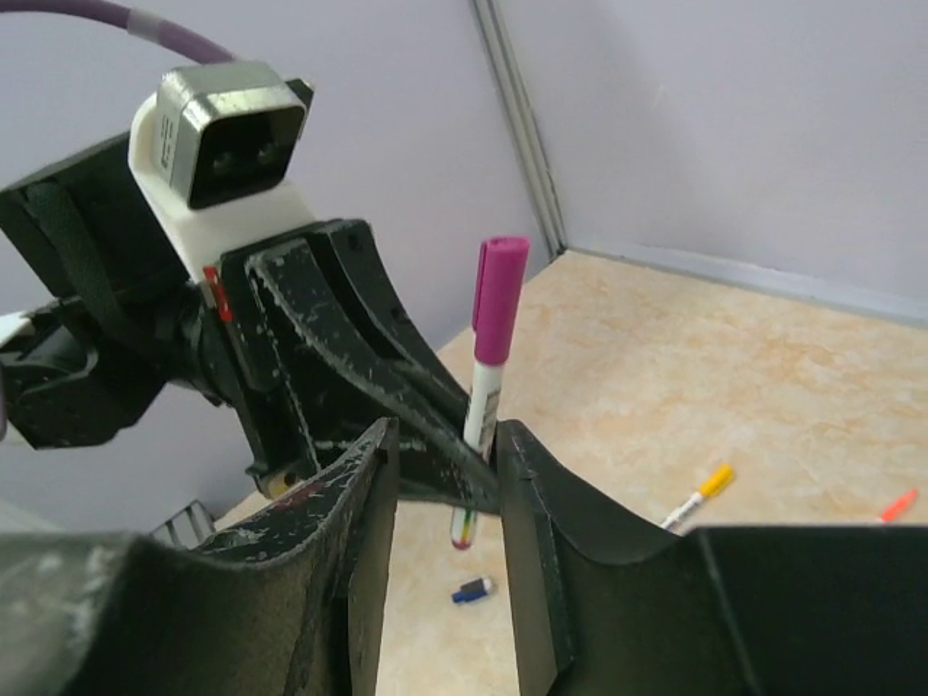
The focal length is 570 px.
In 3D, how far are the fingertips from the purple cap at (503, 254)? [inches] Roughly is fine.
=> Around 2 in to the purple cap at (503, 254).
